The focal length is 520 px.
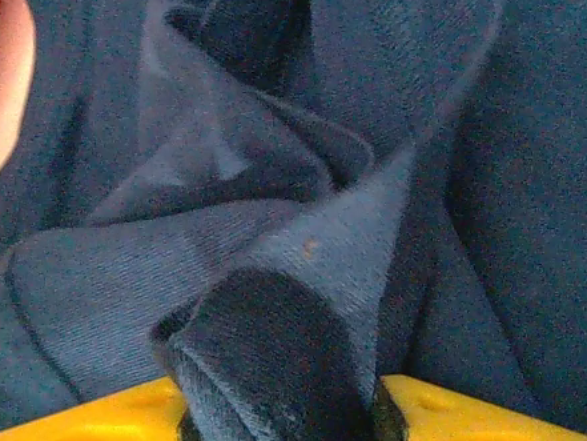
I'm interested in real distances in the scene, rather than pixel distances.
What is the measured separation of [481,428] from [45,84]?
0.527 feet

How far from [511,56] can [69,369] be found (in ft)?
0.376

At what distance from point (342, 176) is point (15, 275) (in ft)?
0.280

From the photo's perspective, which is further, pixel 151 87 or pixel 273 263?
pixel 151 87

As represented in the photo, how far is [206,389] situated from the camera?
0.070 meters

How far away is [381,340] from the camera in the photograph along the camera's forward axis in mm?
88

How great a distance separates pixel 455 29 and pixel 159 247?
7.3 cm

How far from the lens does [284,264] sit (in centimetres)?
7.9

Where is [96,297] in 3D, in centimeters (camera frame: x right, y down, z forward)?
(-4.2, 1.7, 11.2)

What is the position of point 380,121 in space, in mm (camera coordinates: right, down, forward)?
(18, -20, 106)

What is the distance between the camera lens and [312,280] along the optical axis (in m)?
0.080

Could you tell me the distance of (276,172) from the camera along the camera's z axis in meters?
0.097

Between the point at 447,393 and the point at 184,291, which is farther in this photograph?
the point at 184,291

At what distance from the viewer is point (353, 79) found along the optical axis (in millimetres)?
110

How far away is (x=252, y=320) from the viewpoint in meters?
0.074

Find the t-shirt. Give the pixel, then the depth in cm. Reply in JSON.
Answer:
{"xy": [276, 385], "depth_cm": 7.3}

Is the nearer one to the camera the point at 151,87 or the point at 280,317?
the point at 280,317

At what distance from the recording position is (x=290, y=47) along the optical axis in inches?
4.81
